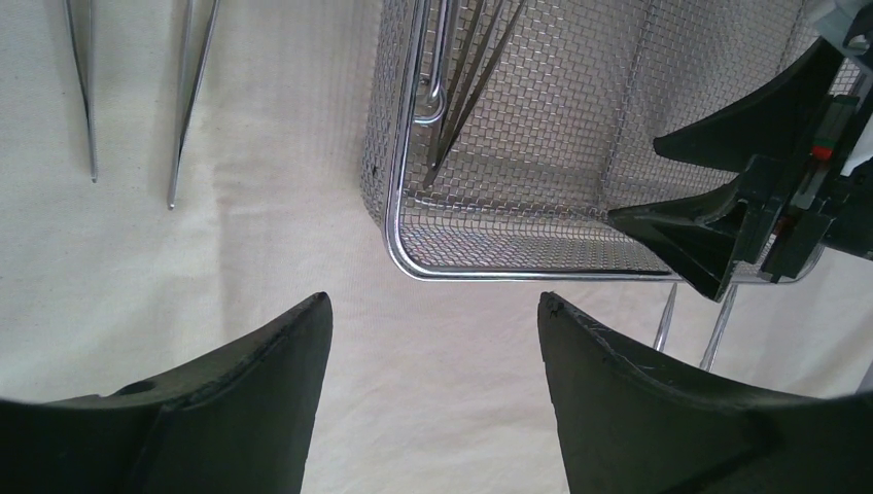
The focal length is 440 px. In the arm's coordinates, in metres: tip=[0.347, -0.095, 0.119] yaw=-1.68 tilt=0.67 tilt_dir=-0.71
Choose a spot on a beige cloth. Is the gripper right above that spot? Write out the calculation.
Beige cloth: at (137, 283)
Spot straight below the gripper: (396, 264)
Gap right in the picture ≈ -0.106 m
Gap up in the picture ≈ -0.018 m
Picture right, in the arm's axes = (cos(yaw), sin(yaw)) = (cos(-1.68), sin(-1.68)) = (-0.109, -0.994)
Picture up, in the arm's axes = (-sin(yaw), cos(yaw)) = (0.994, -0.109)
Move = gap right × picture right + gap up × picture up = -0.106 × (-0.109, -0.994) + (-0.018) × (0.994, -0.109) = (-0.006, 0.107) m
Goal = tip + move = (0.347, -0.095) + (-0.006, 0.107) = (0.341, 0.012) m
Distance to move = √((-0.006)² + 0.107²) = 0.107 m
Lined up (within 0.02 m)? 0.107 ≥ 0.02, so no
